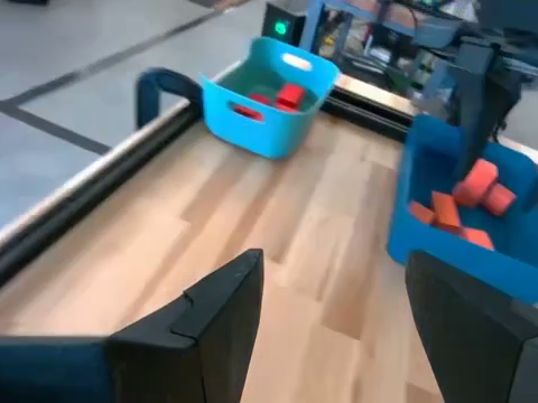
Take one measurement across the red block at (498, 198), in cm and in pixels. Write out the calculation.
Real span ~ 3.9 cm
Edges: (488, 209), (508, 189)
Span in the image = sqrt((508 - 488)**2 + (209 - 189)**2) = 28 px
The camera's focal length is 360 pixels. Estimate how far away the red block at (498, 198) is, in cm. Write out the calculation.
Depth = focal length * real span / span in the image = 360 * 3.9 / 28 = 50.1 cm
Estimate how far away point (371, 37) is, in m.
2.728
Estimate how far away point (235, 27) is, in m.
3.304
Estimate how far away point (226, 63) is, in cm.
272.2
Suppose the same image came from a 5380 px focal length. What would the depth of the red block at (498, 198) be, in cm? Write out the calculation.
Depth = focal length * real span / span in the image = 5380 * 3.9 / 28 = 749.4 cm
